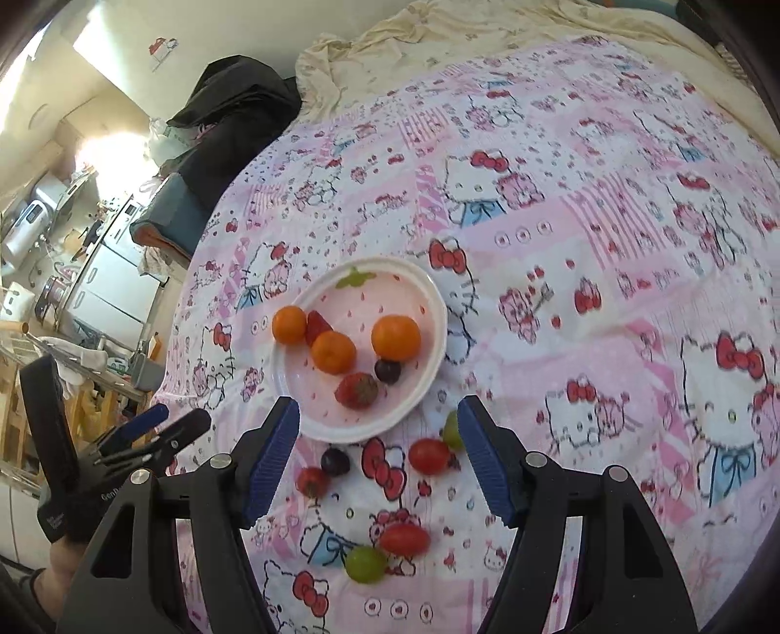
Suppose the pink printed cloth near x=589, y=214 moved straight down the image without any sideways drift. Would it end up in the right half of the frame?
A: no B: yes
B

Which image direction, right or left, takes a centred tool toward the pink printed cloth near x=589, y=214?
A: left B: right
B

